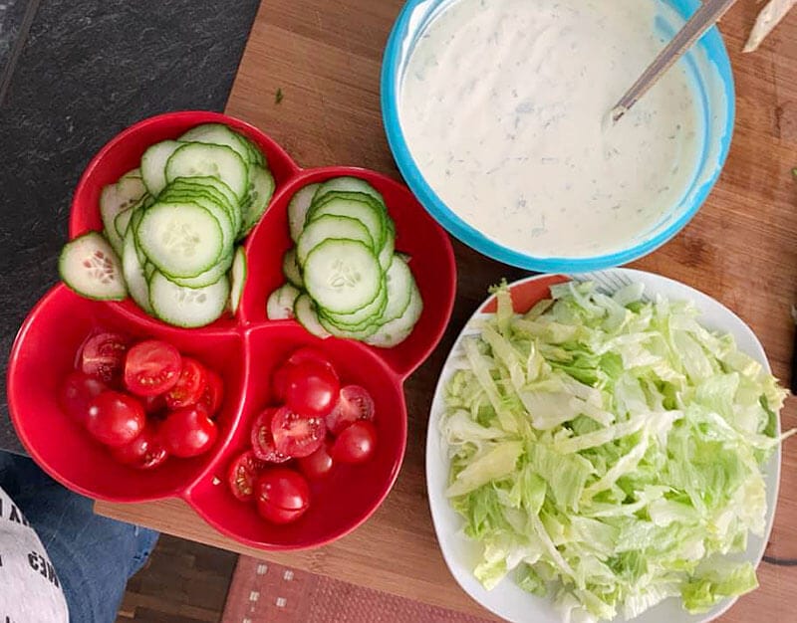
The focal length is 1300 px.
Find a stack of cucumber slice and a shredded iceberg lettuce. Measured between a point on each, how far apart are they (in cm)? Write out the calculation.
Stack of cucumber slice: pixel (176, 229), depth ~ 59.5 cm
Shredded iceberg lettuce: pixel (608, 452), depth ~ 63.1 cm
Gap in the image plane ~ 23.0 cm
Depth gap = 63.1 - 59.5 = 3.6 cm
Straight-line distance = sqrt(gap in the image plane**2 + depth gap**2) = sqrt(23.0**2 + 3.6**2) = 23.3 cm
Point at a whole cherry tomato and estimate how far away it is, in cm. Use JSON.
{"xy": [115, 418], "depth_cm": 63.9}
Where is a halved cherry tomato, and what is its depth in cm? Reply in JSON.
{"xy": [151, 367], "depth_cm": 64.4}
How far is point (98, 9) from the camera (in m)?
0.834
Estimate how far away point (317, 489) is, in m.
0.680
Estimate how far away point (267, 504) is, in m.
0.653
